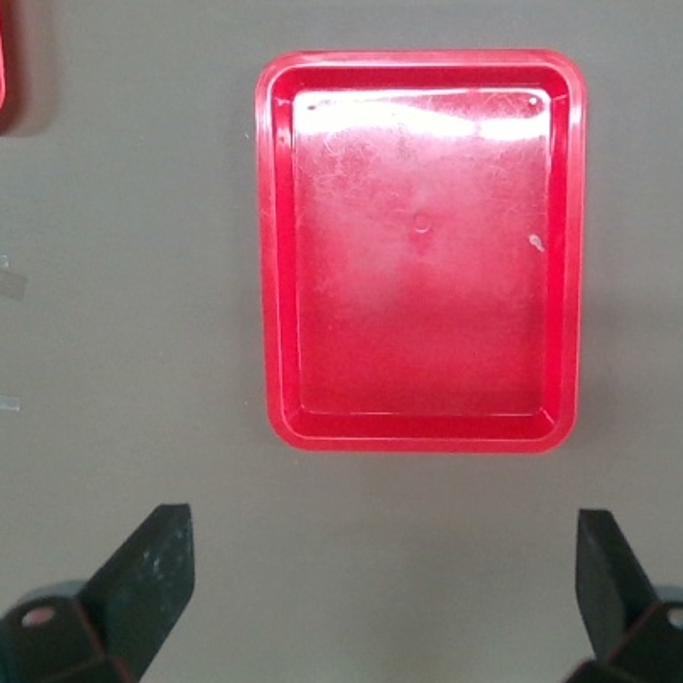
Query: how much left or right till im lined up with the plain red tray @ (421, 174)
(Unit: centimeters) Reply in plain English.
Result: Just about 0.3cm to the right.
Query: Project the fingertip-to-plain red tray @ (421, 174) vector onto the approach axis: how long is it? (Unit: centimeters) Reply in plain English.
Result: Close to 40.6cm.
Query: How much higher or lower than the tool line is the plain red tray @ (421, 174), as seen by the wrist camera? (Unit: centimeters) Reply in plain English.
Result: You need 10.8cm up.
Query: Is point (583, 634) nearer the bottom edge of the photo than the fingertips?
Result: Yes.
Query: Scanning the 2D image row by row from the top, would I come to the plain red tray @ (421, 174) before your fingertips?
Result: Yes.
